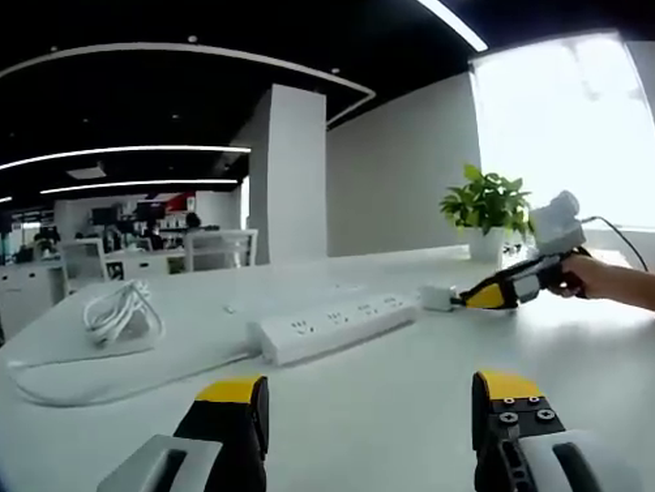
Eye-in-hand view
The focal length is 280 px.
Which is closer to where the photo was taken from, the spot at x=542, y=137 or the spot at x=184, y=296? The spot at x=184, y=296
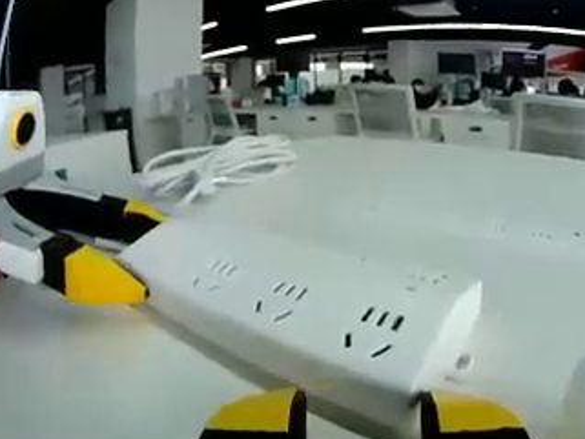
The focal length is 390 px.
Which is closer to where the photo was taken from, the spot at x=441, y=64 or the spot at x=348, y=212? The spot at x=348, y=212
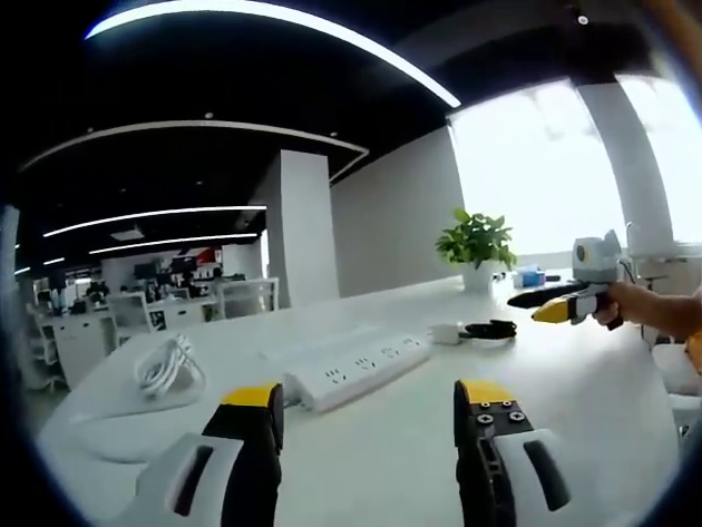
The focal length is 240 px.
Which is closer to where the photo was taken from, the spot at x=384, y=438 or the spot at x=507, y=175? The spot at x=384, y=438
